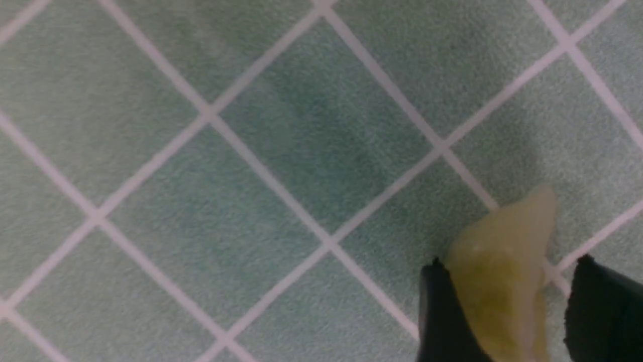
I want to know how far the spot at pixel (455, 136) is from the spot at pixel (488, 153). (Unit: inches)
0.4 in
So how far away from us is the spot at pixel (237, 229) in this picture, in inches?
4.9 in
7 in: is the spot at pixel (389, 345) farther than that from the camera? Yes or no?
no
What's the depth of the spot at pixel (352, 344) in this frame, in inches?
5.2 in
I want to know how far the spot at pixel (455, 136) is from the camera. (Unit: inches)
4.8 in
dist the spot at pixel (11, 307) to the spot at pixel (132, 164), in inches?
2.2 in
How much distance separates the camera from the spot at pixel (11, 307), in inches?
5.1 in
How far away from the viewer does the spot at pixel (132, 164) sit, in inches?
4.8 in
